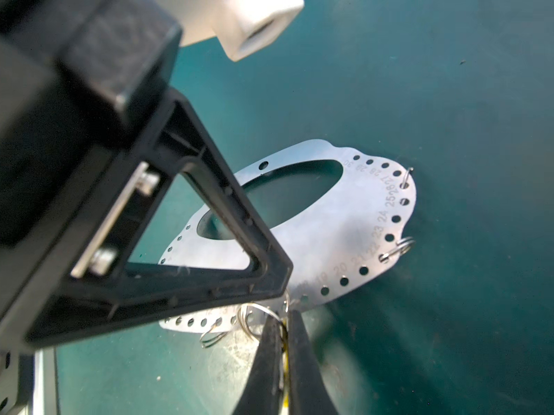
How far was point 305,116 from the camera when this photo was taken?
191mm

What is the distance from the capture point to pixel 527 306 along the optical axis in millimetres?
106

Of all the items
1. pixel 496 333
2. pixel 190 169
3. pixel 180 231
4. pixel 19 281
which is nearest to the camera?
pixel 19 281

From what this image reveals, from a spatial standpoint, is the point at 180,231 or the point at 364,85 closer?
the point at 364,85

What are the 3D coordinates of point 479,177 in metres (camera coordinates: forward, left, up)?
(0.127, -0.113, 0.016)

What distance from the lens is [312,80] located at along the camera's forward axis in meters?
0.202

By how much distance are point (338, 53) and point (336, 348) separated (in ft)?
0.703

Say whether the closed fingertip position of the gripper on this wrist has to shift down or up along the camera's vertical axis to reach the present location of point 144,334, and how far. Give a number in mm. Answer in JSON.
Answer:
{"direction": "down", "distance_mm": 47}

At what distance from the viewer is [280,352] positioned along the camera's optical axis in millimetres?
88

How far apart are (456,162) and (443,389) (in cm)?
10.9

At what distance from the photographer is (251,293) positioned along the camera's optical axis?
3.78 inches

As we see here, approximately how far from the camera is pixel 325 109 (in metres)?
0.185

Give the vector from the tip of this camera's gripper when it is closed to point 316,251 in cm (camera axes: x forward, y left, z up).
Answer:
(3.7, -2.2, 2.0)

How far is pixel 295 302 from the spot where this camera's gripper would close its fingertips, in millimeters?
29

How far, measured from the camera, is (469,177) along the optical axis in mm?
129

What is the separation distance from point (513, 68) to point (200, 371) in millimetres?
268

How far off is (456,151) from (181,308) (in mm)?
162

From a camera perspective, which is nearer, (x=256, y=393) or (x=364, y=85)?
(x=256, y=393)

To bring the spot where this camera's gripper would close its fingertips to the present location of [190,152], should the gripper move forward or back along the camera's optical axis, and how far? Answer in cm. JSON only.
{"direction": "back", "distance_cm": 2.6}

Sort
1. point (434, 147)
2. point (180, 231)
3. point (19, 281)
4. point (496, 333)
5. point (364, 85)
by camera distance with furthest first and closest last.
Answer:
point (180, 231), point (364, 85), point (434, 147), point (496, 333), point (19, 281)

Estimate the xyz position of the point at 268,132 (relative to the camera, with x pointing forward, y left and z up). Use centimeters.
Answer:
(20.3, 0.7, 6.3)

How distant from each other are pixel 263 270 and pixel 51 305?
0.209 feet

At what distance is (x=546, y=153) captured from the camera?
118 mm

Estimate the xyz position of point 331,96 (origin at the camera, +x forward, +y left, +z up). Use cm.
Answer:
(18.7, -4.5, 8.7)

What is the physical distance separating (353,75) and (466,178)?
0.112 m

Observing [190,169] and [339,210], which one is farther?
[339,210]

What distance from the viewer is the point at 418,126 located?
15.0 cm
